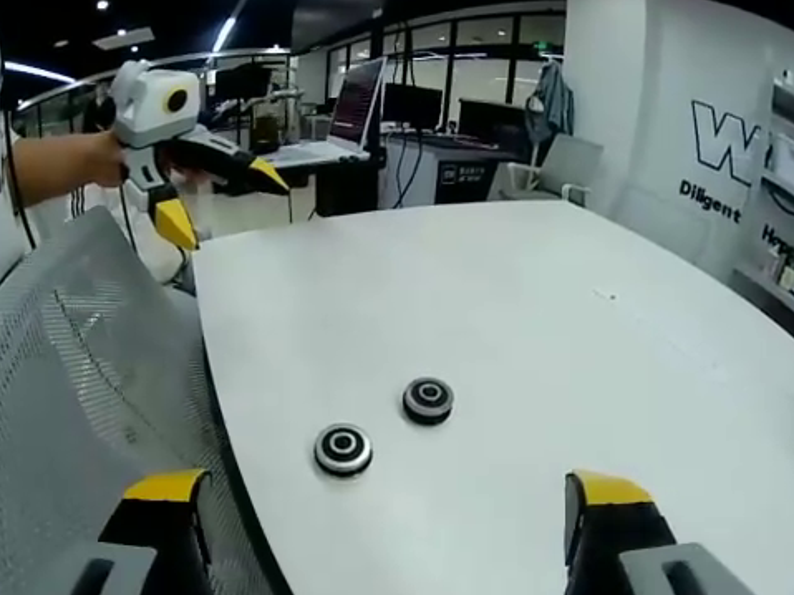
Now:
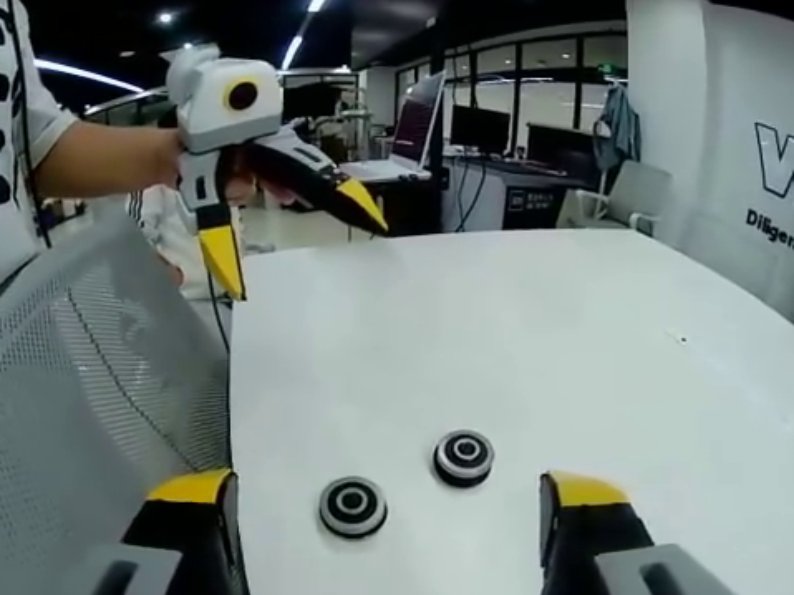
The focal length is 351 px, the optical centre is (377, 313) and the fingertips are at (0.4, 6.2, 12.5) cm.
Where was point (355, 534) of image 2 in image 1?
[348, 471]
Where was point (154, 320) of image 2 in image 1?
[136, 310]
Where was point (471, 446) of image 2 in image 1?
[433, 390]
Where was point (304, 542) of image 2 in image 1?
[305, 482]
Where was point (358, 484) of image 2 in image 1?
[346, 429]
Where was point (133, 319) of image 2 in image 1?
[120, 307]
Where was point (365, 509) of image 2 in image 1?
[355, 449]
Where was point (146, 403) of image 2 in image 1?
[133, 394]
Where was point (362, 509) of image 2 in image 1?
[352, 449]
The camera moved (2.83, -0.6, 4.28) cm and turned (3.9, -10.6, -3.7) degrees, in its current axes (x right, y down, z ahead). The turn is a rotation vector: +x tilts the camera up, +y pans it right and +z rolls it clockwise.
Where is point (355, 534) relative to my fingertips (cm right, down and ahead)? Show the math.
Match in image 1: (348, 471)
Lens distortion: large, but it mostly cancels out here
Without the rotation = (348, 471) rotated by (-3.9, 10.6, 3.7) degrees = (402, 500)
Parallax in x = 402 − 355 = 47 px
Pixels from centre = 402 − 377 = 25 px
Depth = (focal length × move right − pixels from centre × move ahead) ÷ parallax = (351 × 2.83 − 25 × 4.28) ÷ 47 = (993.33 − 107) ÷ 47 = 886.33 ÷ 47 = 18.9 cm
Right of the camera ≈ -1.4 cm
Down from the camera ≈ 13.9 cm
Offset = (right, down, depth) − fingertips = (-1.4, 13.9, 18.9) − (0.4, 6.2, 12.5) = (-1.8, 7.7, 6.4) cm
Between the fingers? no
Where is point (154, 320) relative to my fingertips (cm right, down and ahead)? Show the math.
Match in image 1: (136, 310)
Lens distortion: too large to triangulate
Depth ≈ 27.0 cm
Right of the camera ≈ -20.0 cm
Down from the camera ≈ 0.7 cm
Offset = (right, down, depth) − fingertips = (-20.0, 0.7, 27.0) − (0.4, 6.2, 12.5) = (-20.4, -5.5, 14.5) cm
Between the fingers? no
